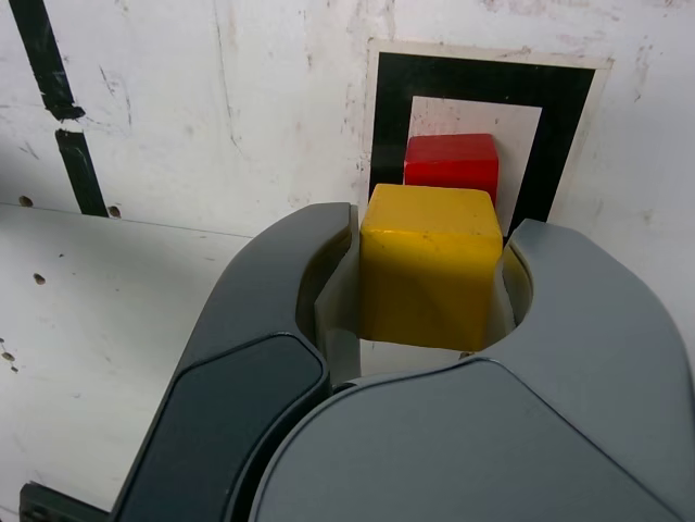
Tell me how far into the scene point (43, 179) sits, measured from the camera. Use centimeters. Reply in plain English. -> About 26.5 cm from the camera.
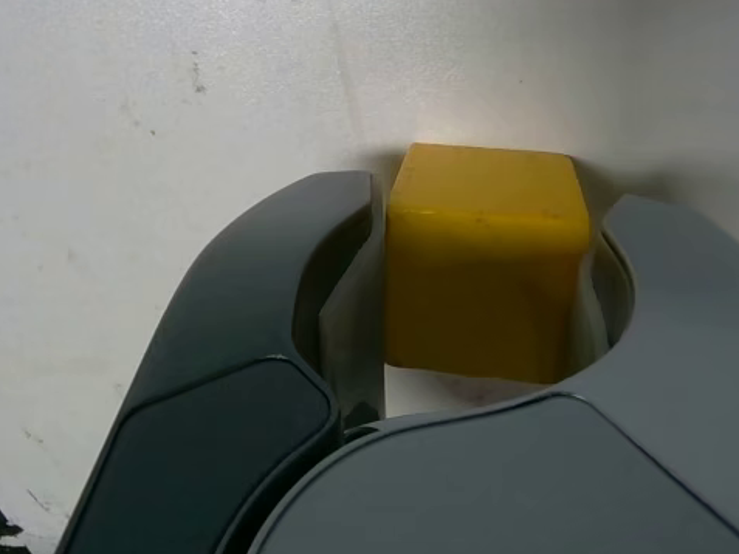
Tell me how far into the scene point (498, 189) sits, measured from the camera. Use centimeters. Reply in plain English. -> About 12.0 cm from the camera.
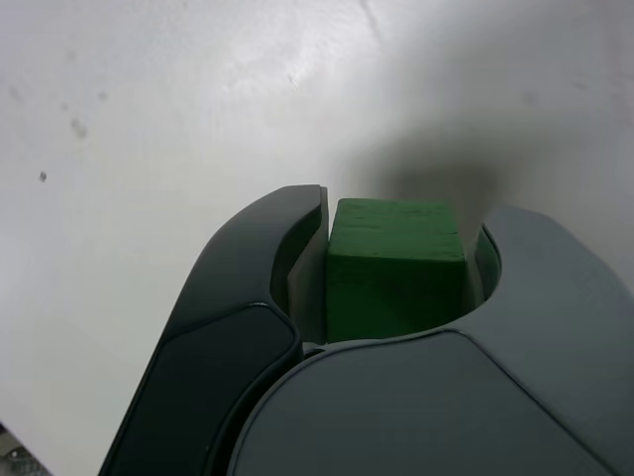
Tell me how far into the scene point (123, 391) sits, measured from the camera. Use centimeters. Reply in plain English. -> About 31.8 cm from the camera.
